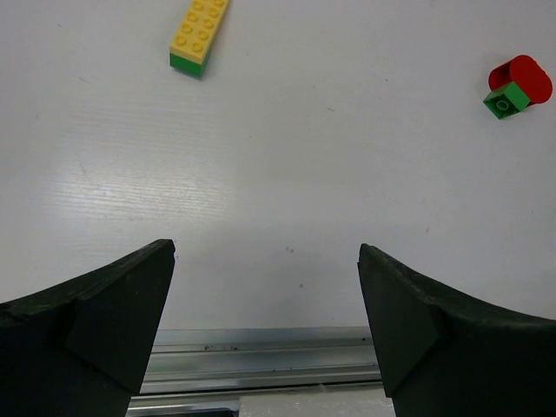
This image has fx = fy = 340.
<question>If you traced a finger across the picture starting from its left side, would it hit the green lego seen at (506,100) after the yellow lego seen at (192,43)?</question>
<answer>yes</answer>
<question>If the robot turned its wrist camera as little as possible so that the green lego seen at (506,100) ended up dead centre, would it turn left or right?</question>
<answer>right</answer>
